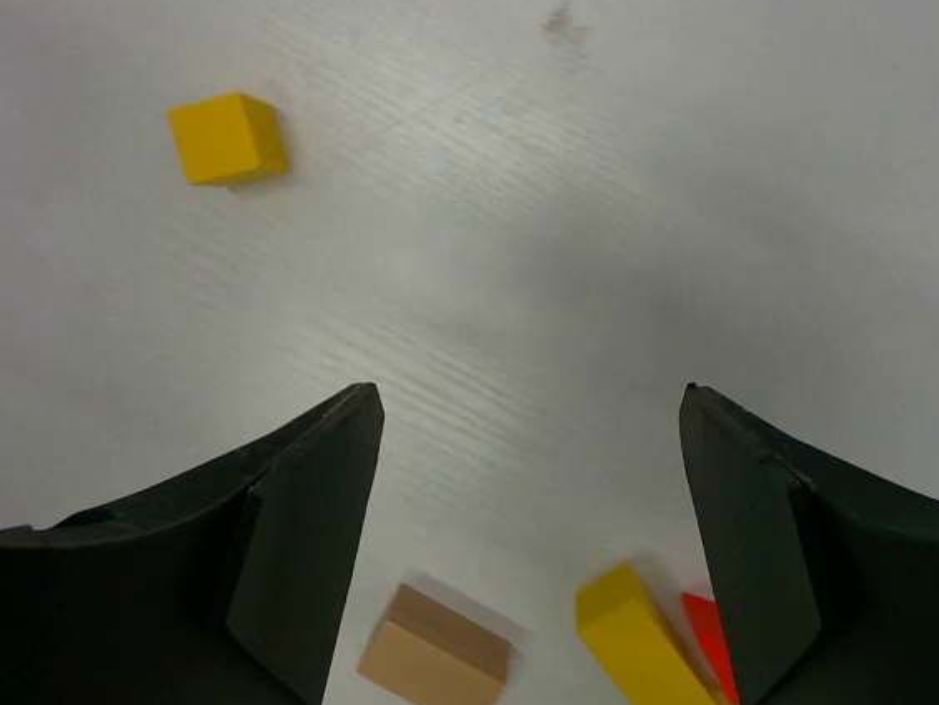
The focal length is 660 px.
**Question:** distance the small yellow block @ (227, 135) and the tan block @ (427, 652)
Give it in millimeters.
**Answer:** 192 millimetres

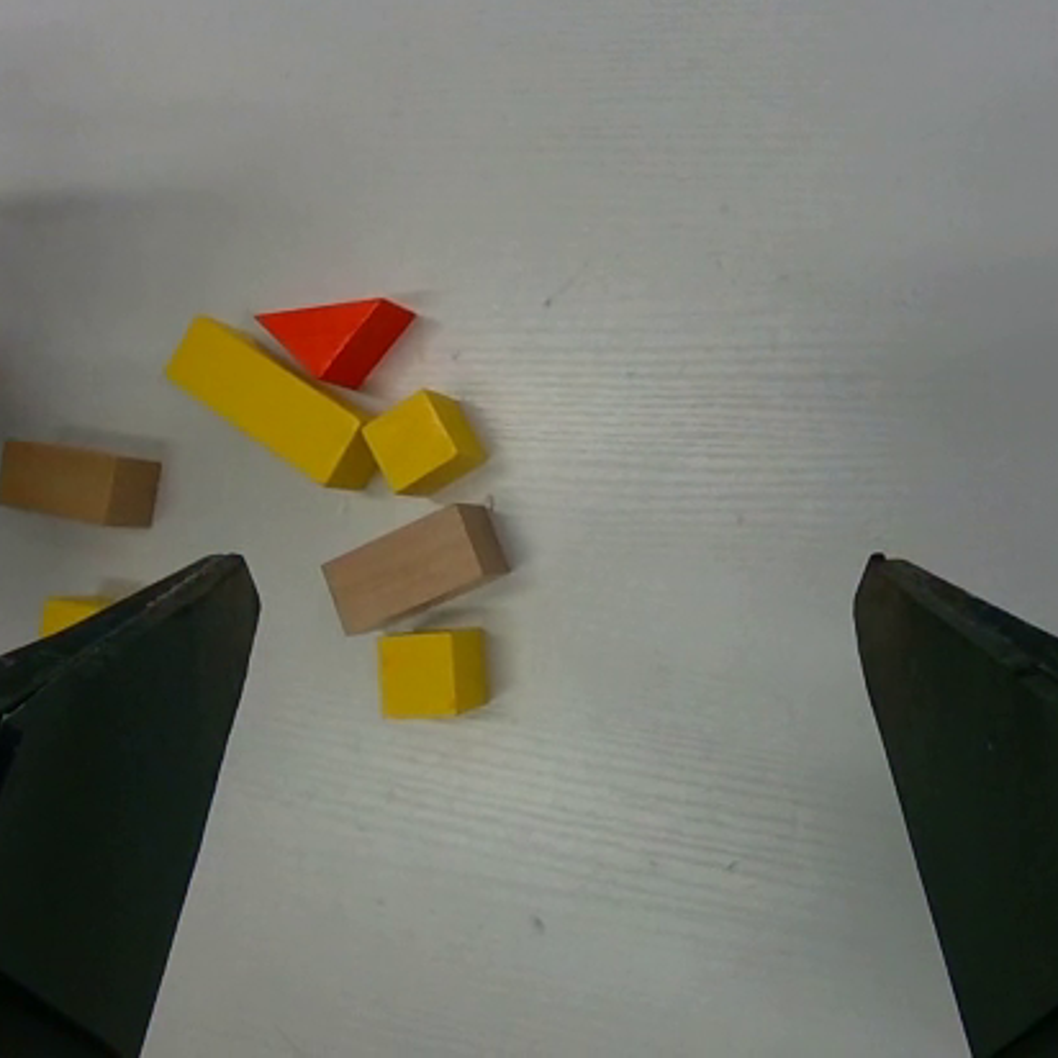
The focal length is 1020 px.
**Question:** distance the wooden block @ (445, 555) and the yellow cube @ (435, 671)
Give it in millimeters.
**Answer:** 34 millimetres

